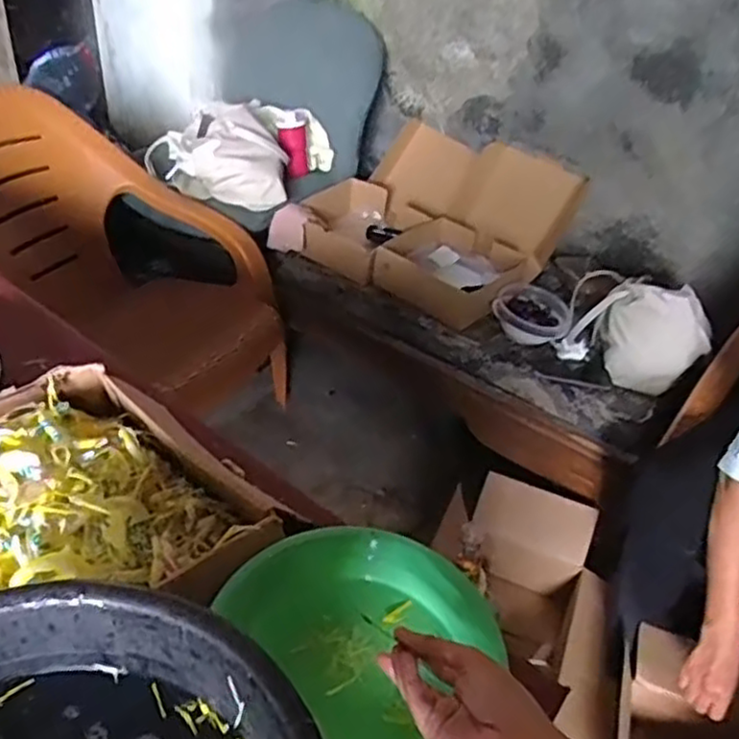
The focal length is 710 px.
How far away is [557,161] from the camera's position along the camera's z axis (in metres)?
1.75

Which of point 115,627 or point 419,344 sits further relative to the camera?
point 419,344

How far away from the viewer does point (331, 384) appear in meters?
1.80

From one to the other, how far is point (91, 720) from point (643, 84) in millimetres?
1623

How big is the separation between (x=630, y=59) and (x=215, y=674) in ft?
5.21

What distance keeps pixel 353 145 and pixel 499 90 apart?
0.39 m

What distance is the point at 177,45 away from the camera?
230.3 centimetres

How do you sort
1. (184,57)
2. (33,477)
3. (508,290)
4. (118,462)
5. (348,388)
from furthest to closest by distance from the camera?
(184,57) → (348,388) → (508,290) → (118,462) → (33,477)

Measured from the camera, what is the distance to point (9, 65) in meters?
2.09

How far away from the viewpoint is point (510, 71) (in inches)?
68.10

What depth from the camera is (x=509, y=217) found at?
1.89m

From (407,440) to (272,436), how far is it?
0.34m

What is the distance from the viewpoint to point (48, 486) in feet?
1.93

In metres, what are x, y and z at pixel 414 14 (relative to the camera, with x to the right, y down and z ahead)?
(0.114, -0.904, 1.818)

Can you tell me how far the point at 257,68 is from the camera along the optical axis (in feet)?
6.22

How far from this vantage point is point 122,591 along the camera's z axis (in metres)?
0.41

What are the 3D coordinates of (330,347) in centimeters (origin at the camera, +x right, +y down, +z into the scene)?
(-9.6, -5.3, 176.1)

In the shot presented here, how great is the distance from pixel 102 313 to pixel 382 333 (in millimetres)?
640

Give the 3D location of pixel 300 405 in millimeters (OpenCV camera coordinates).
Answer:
(-172, 90, 1788)

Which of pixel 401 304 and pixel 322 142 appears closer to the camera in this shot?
pixel 401 304

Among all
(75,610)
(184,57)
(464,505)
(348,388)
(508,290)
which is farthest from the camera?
(184,57)

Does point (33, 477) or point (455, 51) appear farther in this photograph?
point (455, 51)

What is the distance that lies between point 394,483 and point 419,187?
2.730 ft
